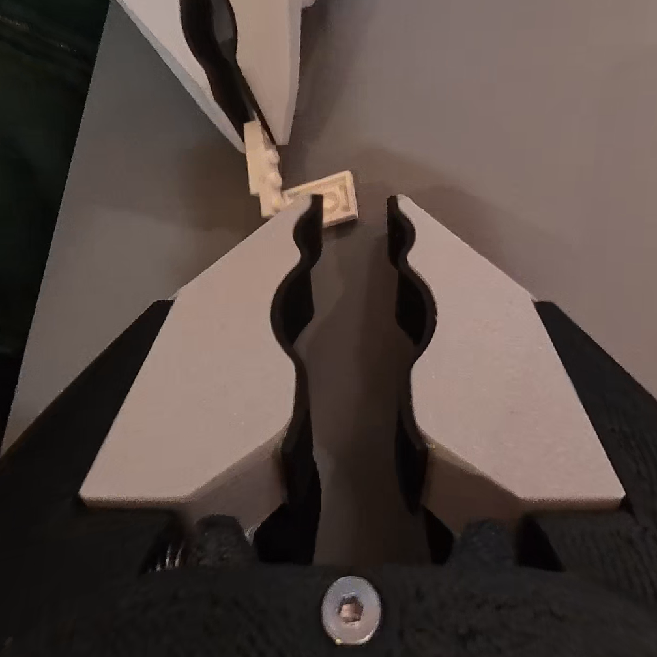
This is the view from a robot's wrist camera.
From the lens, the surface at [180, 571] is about 5.9cm away.
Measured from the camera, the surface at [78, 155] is 22.3cm away.
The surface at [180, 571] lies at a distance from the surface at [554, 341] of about 6.3cm.
